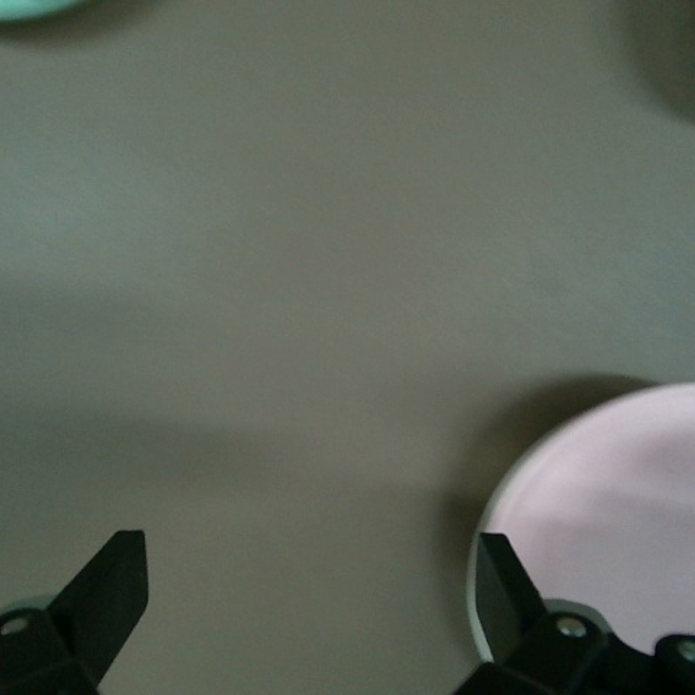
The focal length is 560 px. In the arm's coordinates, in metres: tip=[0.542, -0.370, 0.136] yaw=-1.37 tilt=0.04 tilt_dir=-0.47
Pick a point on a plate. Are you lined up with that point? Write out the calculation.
Plate: pixel (655, 513)
Where the gripper would land: (321, 451)
Gap right in the picture ≈ 0.181 m
Gap up in the picture ≈ -0.036 m
Picture right, in the arm's axes = (cos(yaw), sin(yaw)) = (cos(-1.37), sin(-1.37)) = (0.199, -0.980)
Picture up, in the arm's axes = (-sin(yaw), cos(yaw)) = (0.980, 0.199)
Move = gap right × picture right + gap up × picture up = 0.181 × (0.199, -0.980) + (-0.036) × (0.980, 0.199) = (0.001, -0.185) m
Goal = tip + move = (0.542, -0.370) + (0.001, -0.185) = (0.543, -0.555) m
Distance to move = √(0.001² + (-0.185)²) = 0.185 m
Lined up (within 0.02 m)? 0.185 ≥ 0.02, so no
